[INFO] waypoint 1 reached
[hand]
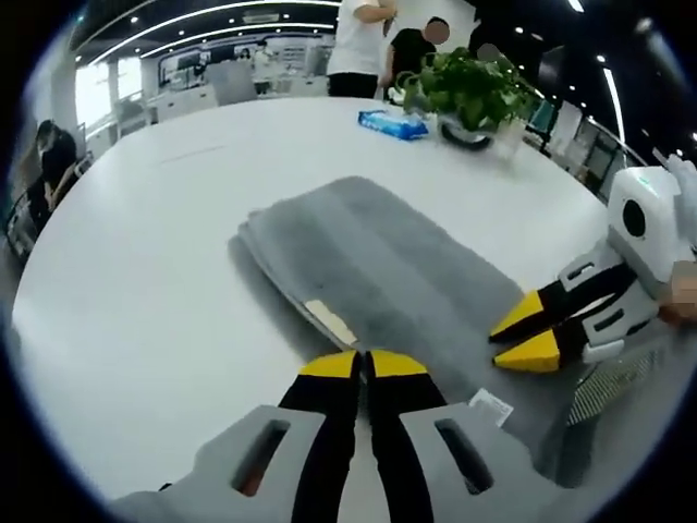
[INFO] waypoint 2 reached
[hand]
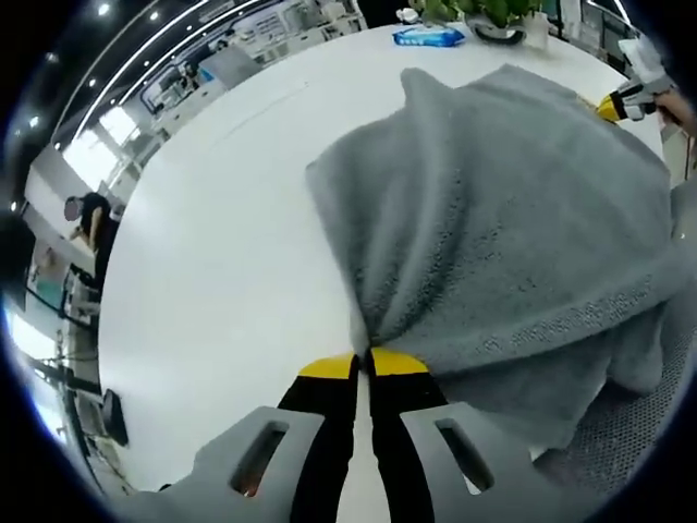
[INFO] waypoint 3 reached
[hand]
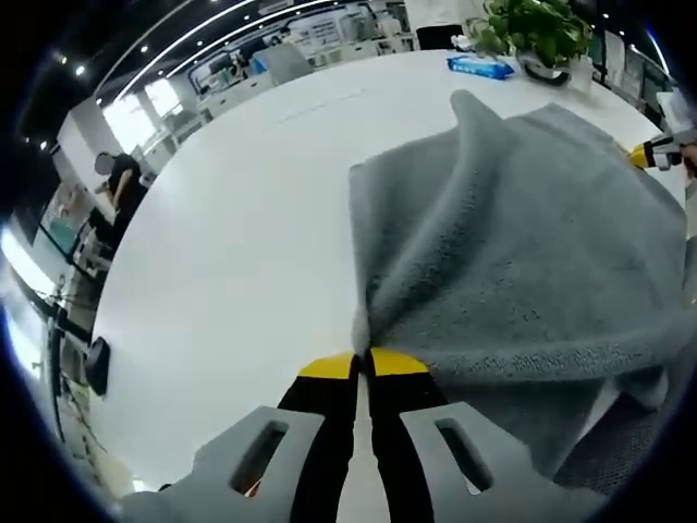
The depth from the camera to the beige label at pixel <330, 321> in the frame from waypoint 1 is 14.8 centimeters.
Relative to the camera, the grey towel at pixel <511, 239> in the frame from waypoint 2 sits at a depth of 12.3 centimeters.
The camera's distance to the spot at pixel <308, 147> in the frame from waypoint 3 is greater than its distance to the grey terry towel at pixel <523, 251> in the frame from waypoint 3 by 15.6 centimeters.
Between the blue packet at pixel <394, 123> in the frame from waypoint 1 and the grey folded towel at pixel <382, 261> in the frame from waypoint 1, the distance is 44.4 centimeters.
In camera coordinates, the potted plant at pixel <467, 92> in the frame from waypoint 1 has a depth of 41.2 centimeters.
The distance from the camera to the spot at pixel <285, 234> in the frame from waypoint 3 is 19.2 centimeters.
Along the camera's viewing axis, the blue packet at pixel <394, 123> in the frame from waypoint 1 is 49.0 centimeters out.
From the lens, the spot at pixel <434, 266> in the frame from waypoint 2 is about 13.0 centimeters away.
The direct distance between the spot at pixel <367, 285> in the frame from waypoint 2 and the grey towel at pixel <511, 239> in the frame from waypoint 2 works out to 9.7 centimeters.
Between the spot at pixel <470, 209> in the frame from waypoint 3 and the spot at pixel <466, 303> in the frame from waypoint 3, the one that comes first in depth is the spot at pixel <466, 303> in the frame from waypoint 3.
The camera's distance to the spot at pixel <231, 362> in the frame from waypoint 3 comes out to 13.3 centimeters.
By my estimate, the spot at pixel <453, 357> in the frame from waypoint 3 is 10.4 centimeters from the camera.
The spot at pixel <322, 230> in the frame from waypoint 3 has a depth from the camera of 18.3 centimeters.
